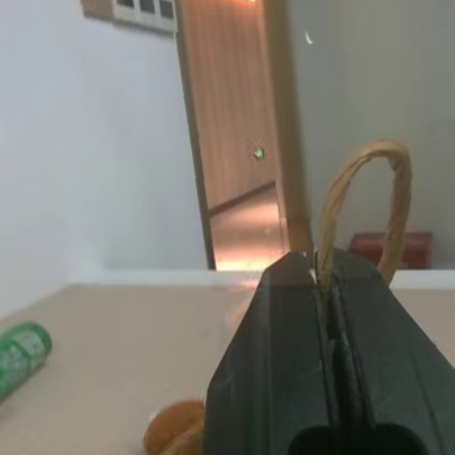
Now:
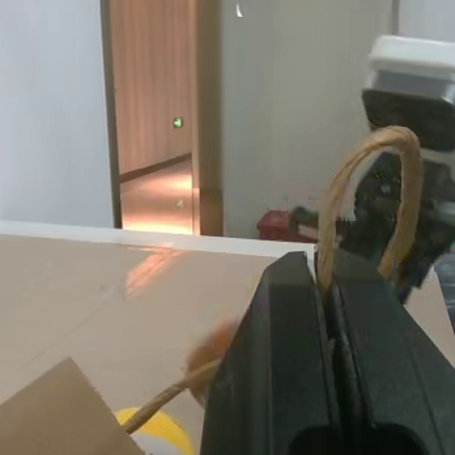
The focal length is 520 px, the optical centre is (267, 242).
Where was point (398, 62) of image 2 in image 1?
moved
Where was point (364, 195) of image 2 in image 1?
moved
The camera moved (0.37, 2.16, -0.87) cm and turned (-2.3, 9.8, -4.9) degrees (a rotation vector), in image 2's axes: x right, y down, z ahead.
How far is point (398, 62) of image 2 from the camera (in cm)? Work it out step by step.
In image 1: it moved, so can't triangulate
Depth by eye ~ 22.1 cm
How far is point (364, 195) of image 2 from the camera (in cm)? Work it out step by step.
In image 1: it moved, so can't triangulate
Depth by eye ~ 23.5 cm
